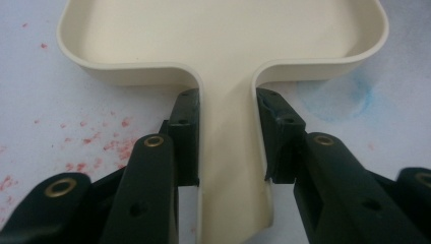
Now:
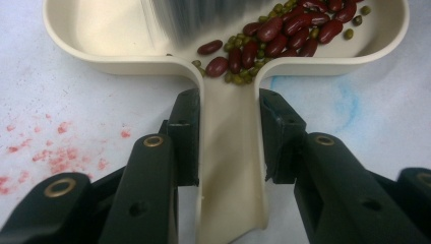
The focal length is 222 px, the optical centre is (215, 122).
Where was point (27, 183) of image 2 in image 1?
[101, 168]
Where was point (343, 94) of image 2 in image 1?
[358, 85]
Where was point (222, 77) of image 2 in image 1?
moved
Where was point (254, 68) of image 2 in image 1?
moved
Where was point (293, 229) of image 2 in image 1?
hidden
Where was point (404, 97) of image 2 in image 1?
[410, 85]
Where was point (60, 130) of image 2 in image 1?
[124, 124]
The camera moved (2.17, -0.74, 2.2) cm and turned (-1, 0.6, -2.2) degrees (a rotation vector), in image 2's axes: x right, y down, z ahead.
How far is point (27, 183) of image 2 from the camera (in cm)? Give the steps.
Same point in image 1: (101, 168)
Lens distortion: small
With the camera's turn undone = (101, 168) rotated by (1, -0.6, 2.2) degrees = (97, 160)
Disparity in x = 97 - 27 = 70 px
Pixels from centre = 97 - 215 = -118 px
Depth = (focal length * move right - pixels from centre * move ahead) / disparity = (222 * 2.17 - (-118) * 2.2) / 70 = (481.74 - (-259.6)) / 70 = 741.34 / 70 = 10.6 cm
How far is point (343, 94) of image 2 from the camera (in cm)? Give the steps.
Same point in image 1: (358, 85)
Lens distortion: small
With the camera's turn undone = (358, 85) rotated by (1, -0.6, 2.2) degrees = (357, 87)
Disparity in x = 357 - 343 = 14 px
Pixels from centre = 357 - 215 = 142 px
Depth = (focal length * move right - pixels from centre * move ahead) / disparity = (222 * 2.17 - 142 * 2.2) / 14 = (481.74 - 312.4) / 14 = 169.34 / 14 = 12.1 cm
